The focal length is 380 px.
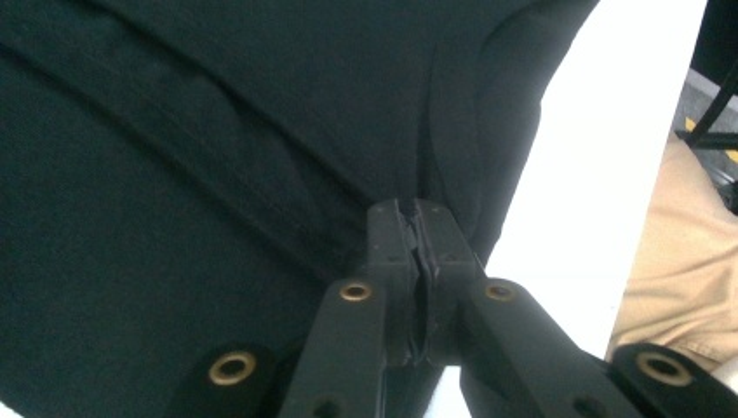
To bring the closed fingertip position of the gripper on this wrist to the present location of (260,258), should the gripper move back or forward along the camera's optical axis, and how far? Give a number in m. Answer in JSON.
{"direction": "back", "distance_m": 0.019}

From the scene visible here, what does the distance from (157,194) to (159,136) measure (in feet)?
0.049

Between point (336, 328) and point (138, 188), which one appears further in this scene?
point (138, 188)

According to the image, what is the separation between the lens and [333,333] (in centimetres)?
6.3

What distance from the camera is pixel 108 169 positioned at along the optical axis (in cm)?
9.4

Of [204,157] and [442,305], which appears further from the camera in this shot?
[204,157]

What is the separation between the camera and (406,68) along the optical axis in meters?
0.159

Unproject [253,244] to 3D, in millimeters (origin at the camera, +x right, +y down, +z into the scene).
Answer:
(-29, 9, 95)

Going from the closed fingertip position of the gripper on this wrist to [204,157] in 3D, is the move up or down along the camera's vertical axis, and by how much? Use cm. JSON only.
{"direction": "up", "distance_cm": 2.1}

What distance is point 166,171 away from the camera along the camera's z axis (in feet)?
0.314

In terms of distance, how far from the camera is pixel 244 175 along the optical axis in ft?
0.332

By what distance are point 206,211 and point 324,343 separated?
5.3cm

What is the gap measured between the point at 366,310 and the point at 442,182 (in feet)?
0.252

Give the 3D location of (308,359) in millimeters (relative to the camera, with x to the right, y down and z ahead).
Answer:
(-9, 23, 57)

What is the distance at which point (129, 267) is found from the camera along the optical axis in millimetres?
90

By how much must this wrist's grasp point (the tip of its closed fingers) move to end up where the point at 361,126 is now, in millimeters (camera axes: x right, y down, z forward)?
(-12, -36, 19)

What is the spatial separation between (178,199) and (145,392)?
44 millimetres

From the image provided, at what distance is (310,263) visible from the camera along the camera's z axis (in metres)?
0.096

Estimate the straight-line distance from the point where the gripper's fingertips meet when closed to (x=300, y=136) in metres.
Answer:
0.043

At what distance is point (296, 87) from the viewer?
0.127 meters

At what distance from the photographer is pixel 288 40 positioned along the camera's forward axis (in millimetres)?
136

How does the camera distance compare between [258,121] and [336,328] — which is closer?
[336,328]

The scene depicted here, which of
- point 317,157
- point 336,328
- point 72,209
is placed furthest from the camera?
point 317,157

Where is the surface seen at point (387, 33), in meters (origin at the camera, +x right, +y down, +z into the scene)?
(0.008, -0.075, 0.161)

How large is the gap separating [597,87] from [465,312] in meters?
0.176

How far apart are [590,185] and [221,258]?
0.524 ft

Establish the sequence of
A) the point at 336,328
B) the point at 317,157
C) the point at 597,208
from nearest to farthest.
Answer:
the point at 336,328 → the point at 317,157 → the point at 597,208
